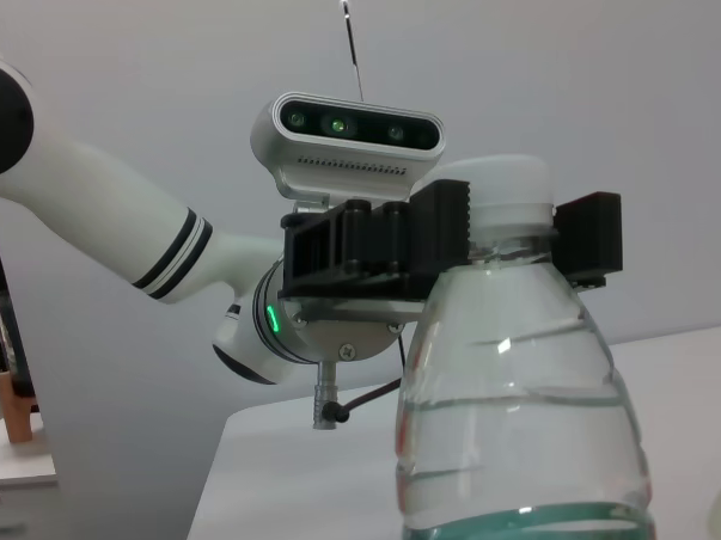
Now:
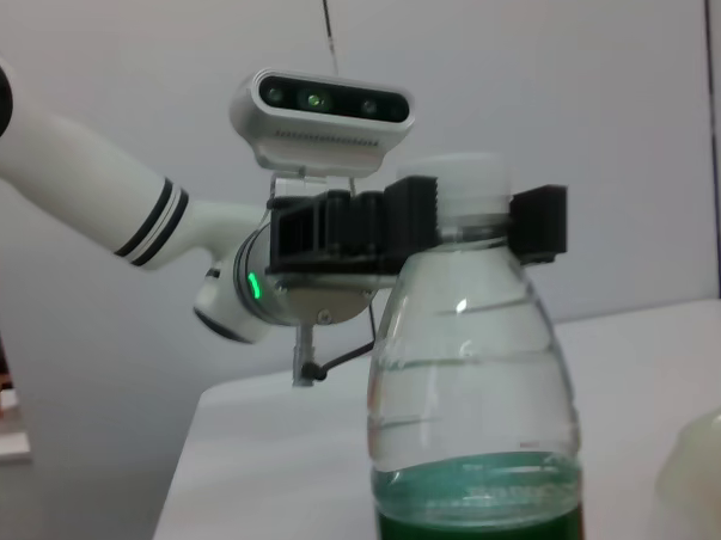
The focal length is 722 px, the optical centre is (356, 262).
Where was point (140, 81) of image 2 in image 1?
[165, 105]
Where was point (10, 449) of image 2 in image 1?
[38, 472]
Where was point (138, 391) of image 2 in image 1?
[161, 418]
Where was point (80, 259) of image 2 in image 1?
[105, 284]
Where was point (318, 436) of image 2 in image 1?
[343, 469]
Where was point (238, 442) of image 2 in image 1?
[261, 475]
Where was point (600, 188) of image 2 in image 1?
[638, 209]
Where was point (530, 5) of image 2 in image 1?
[562, 22]
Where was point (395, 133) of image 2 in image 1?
[423, 160]
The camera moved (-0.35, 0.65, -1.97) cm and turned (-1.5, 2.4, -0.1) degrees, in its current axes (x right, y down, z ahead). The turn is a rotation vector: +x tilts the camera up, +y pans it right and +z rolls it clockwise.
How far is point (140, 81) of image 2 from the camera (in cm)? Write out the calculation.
In image 1: (165, 105)
Lens distortion: small
With the camera's turn undone = (165, 105) rotated by (1.5, -2.4, 0.1) degrees = (131, 83)
Disparity in x = 131 − 140 = -9 px, too small to triangulate
Estimated depth ≈ 76.1 cm
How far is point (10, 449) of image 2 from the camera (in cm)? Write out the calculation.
In image 1: (38, 472)
Lens distortion: small
With the camera's turn undone = (38, 472) rotated by (1.5, -2.4, 0.1) degrees = (3, 455)
Disparity in x = 3 − 10 = -7 px, too small to triangulate
Estimated depth ≈ 120.5 cm
